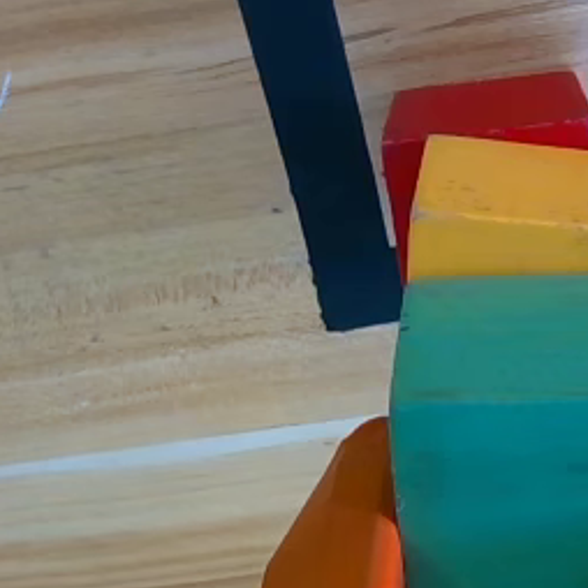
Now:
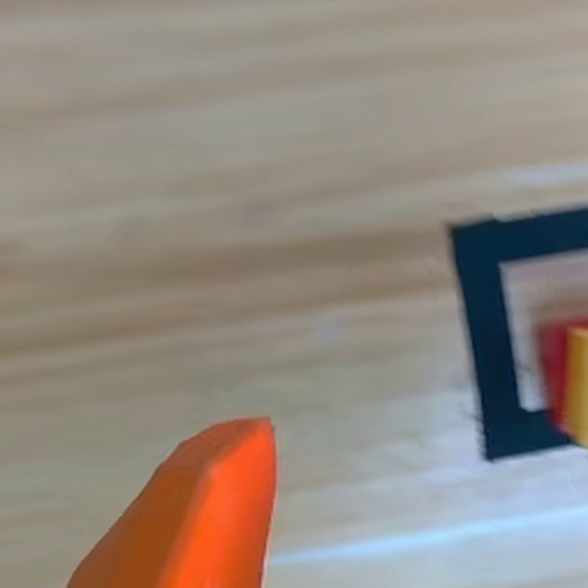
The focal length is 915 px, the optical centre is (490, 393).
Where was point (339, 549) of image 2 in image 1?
[113, 455]
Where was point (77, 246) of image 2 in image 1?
out of view
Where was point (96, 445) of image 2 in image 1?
out of view
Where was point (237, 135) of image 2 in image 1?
out of view
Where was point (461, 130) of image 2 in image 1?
out of view
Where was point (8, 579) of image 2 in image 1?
out of view
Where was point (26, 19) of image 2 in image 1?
out of view
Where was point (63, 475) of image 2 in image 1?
out of view
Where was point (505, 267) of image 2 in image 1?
out of view
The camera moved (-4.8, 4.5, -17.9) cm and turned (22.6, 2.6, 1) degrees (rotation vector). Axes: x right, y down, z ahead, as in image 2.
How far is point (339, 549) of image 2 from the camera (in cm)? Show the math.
In image 1: (113, 455)
Lens distortion: small
Without the rotation = (113, 455) rotated by (-22.6, -2.6, -1) degrees = (20, 863)
Disparity in x = 20 - 339 = -319 px
Pixels from centre = 20 - 490 = -470 px
Depth = (focal length · move right - pixels from centre · move ahead) / disparity = (915 · (-4.8) - (-470) · (-17.9)) / (-319) = (-4392 - 8413) / (-319) = -12805 / (-319) = 40.1 cm
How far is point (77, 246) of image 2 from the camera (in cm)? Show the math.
In image 1: out of view, so can't triangulate
Depth ≈ 37.3 cm
